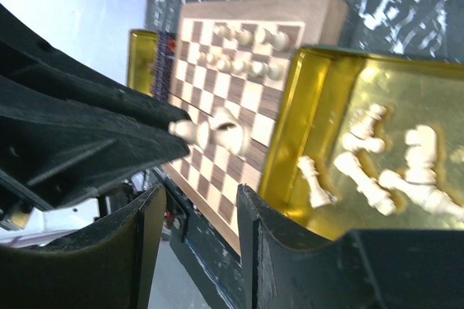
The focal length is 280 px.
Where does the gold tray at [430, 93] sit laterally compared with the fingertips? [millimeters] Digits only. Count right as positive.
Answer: +155
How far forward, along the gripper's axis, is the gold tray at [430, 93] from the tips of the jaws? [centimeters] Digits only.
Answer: 6.9
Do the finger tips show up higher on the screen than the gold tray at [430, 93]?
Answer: no
